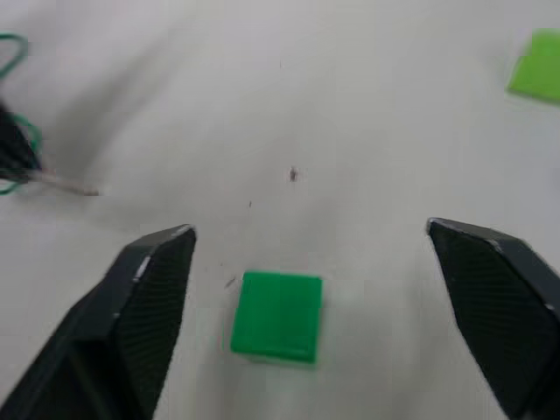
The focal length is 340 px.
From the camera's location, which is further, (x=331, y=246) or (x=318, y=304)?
(x=331, y=246)

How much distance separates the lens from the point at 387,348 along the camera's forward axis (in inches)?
4.60

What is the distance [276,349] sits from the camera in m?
0.110

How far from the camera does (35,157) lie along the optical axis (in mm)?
143

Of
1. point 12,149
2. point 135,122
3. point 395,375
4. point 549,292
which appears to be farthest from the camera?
point 135,122

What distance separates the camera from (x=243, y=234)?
0.518 feet

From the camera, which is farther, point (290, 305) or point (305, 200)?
point (305, 200)

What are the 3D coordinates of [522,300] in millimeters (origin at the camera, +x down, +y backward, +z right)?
(18, -64, 46)

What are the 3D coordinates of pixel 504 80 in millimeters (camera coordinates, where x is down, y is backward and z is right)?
(-73, -192, 128)

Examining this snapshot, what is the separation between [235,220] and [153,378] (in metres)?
0.097

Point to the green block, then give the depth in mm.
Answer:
[277, 316], 116 mm

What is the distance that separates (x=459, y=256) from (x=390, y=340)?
4.7 cm

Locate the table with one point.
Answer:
[367,130]

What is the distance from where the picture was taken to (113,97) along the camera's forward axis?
217 millimetres

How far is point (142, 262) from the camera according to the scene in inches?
2.71

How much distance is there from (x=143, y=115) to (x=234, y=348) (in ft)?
0.507

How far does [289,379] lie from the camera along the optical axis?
4.79 inches

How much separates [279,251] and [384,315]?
0.051 metres

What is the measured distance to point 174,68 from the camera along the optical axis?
8.94 inches
